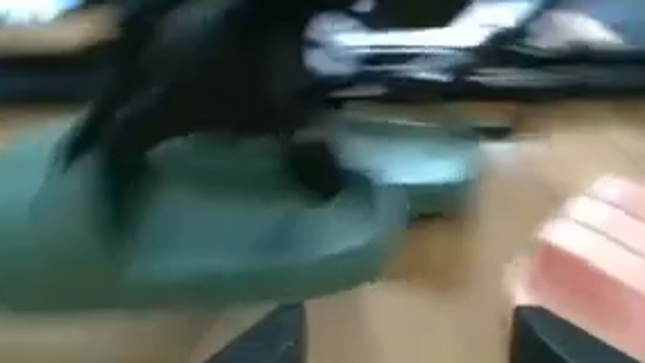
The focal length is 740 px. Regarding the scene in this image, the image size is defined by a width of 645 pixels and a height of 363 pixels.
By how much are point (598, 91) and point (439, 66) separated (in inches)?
5.70

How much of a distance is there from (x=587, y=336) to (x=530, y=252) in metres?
0.344

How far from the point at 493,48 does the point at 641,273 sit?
266 mm

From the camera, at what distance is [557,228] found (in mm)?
422

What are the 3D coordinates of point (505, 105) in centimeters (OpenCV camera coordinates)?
(15.3, -6.3, 61.5)

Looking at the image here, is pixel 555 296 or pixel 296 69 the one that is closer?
pixel 296 69

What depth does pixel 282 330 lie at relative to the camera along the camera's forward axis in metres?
0.092

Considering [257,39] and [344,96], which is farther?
[344,96]

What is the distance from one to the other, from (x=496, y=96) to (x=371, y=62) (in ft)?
0.357

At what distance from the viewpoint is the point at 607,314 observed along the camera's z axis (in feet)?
1.256

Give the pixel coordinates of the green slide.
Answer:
(148, 225)

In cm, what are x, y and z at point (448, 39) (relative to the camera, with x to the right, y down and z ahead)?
(10.7, -12.0, 62.8)

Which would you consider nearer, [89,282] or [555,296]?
[89,282]

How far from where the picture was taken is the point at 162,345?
0.392m

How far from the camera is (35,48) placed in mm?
630

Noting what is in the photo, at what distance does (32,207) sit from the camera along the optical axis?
0.313m

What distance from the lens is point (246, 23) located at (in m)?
0.276

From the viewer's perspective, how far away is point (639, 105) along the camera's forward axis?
630 mm
